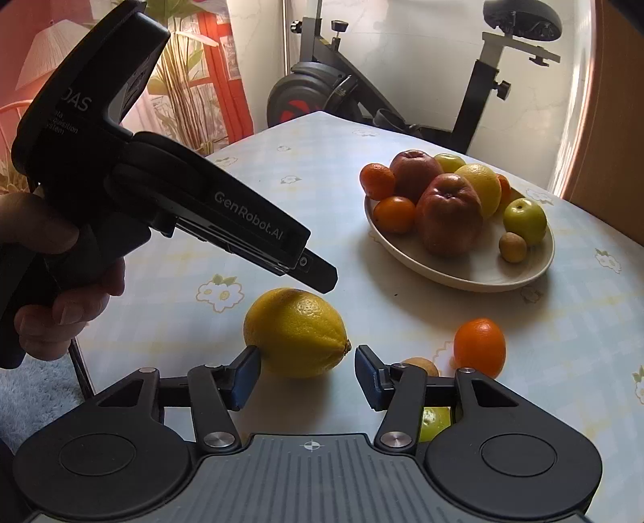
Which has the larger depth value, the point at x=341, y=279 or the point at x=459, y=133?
point at x=459, y=133
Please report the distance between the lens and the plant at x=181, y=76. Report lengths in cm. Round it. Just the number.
62
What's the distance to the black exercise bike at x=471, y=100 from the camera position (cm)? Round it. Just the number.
60
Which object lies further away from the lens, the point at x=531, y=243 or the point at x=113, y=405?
point at x=531, y=243
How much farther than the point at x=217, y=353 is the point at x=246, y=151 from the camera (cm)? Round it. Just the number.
26
